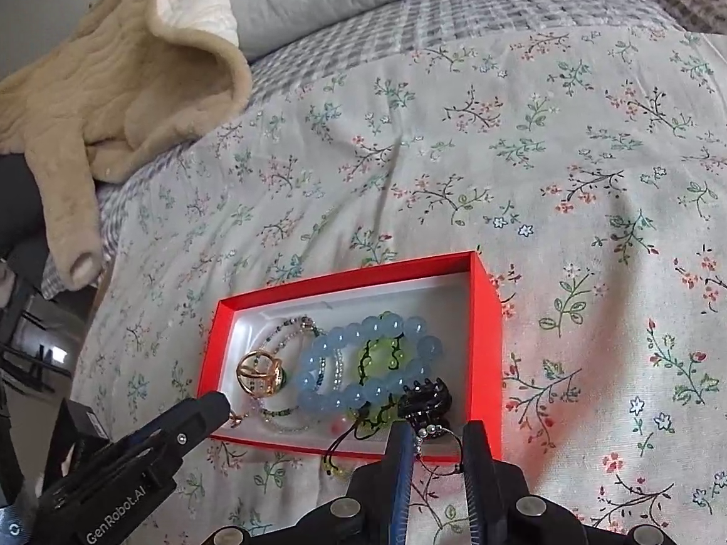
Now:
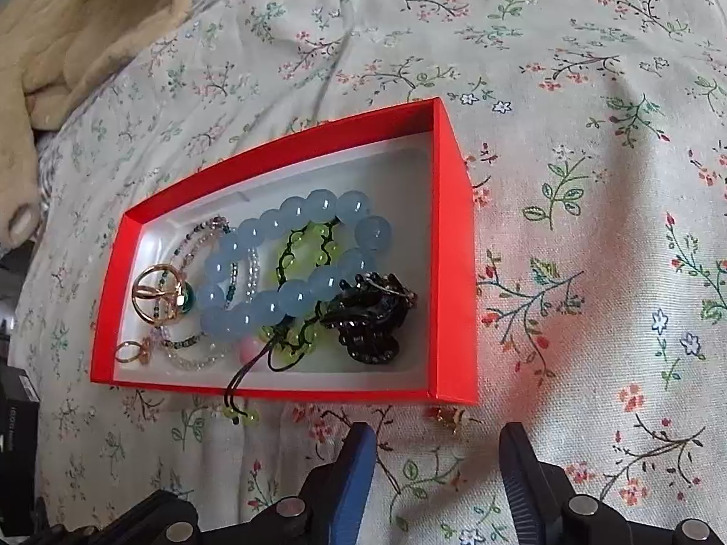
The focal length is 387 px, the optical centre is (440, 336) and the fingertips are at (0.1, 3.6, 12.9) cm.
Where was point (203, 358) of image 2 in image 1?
[298, 426]
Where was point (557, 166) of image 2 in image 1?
[567, 283]
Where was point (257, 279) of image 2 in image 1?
[342, 371]
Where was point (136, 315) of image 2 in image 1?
[237, 387]
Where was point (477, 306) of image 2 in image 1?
[502, 395]
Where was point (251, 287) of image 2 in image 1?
[337, 377]
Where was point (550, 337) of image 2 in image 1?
[554, 418]
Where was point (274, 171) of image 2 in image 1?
[352, 290]
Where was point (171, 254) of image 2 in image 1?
[263, 339]
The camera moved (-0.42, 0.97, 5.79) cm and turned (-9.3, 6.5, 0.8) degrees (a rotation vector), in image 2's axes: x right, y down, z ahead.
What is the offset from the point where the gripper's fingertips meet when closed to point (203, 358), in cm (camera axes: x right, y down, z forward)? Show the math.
In image 1: (298, 426)
Lens distortion: too large to triangulate
Depth ≈ 13.5 cm
Right of the camera ≈ -9.6 cm
Down from the camera ≈ 0.9 cm
Offset = (right, down, depth) − fingertips = (-9.6, 0.9, 13.5) − (0.1, 3.6, 12.9) = (-9.7, -2.7, 0.6) cm
Between the fingers? no
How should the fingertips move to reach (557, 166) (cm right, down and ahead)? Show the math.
In image 1: (567, 283)
Lens distortion: too large to triangulate
Depth ≈ 15.5 cm
Right of the camera ≈ 5.2 cm
Down from the camera ≈ -7.6 cm
Offset = (right, down, depth) − fingertips = (5.2, -7.6, 15.5) − (0.1, 3.6, 12.9) = (5.1, -11.2, 2.6) cm
Between the fingers? no
